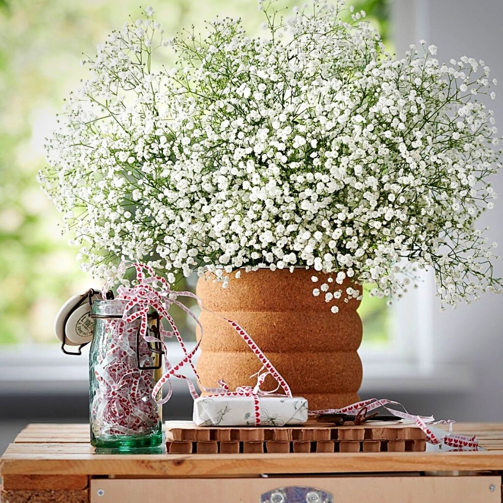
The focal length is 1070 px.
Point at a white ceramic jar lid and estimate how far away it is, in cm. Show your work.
Location: (75, 320)
Edges: (67, 344), (84, 294)
Span in pixels = √((84 − 67)² + (344 − 294)²) = 53 px
Actual span ≈ 6.3 cm
Distance from the camera = focal length × actual span ÷ span in pixels = 1070 × 6.3 ÷ 53 = 127.2 cm
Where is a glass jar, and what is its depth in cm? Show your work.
Location: (123, 380)
Edges: (116, 299), (128, 448)
Span in pixels = √((128 − 116)² + (448 − 299)²) = 149 px
Actual span ≈ 17.0 cm
Distance from the camera = focal length × actual span ÷ span in pixels = 1070 × 17.0 ÷ 149 = 122.1 cm
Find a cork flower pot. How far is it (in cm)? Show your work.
Location: (281, 336)
Edges: (196, 292), (361, 364)
Span in pixels = √((361 − 196)² + (364 − 292)²) = 180 px
Actual span ≈ 21.8 cm
Distance from the camera = focal length × actual span ÷ span in pixels = 1070 × 21.8 ÷ 180 = 129.6 cm
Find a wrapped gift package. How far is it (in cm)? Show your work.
Location: (247, 410)
Edges: (193, 410), (306, 410)
Span in pixels = 306 − 193 = 113 px
Actual span ≈ 12.6 cm
Distance from the camera = focal length × actual span ÷ span in pixels = 1070 × 12.6 ÷ 113 = 119.3 cm
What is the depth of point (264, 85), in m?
1.25
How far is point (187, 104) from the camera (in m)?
1.30
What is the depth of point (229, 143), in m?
1.28
